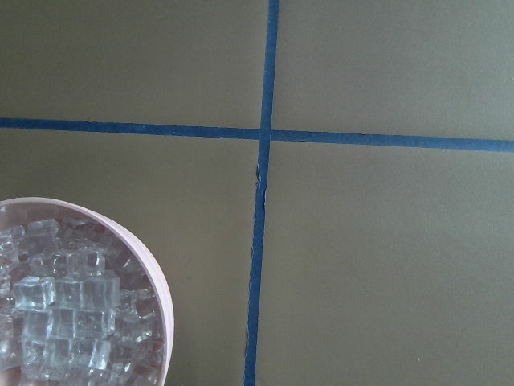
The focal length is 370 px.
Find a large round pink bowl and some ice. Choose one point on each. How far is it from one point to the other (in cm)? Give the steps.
Large round pink bowl: at (17, 211), depth ≈ 28.6 cm
Ice: at (34, 293), depth ≈ 30.2 cm
Gap across the image ≈ 6.8 cm
Depth gap = 30.2 - 28.6 = 1.6 cm
Total distance = √(gap across the image² + depth gap²) = √(6.8² + 1.6²) = 7.0 cm
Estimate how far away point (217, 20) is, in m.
0.357
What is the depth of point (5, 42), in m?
0.375
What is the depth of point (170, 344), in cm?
26.9
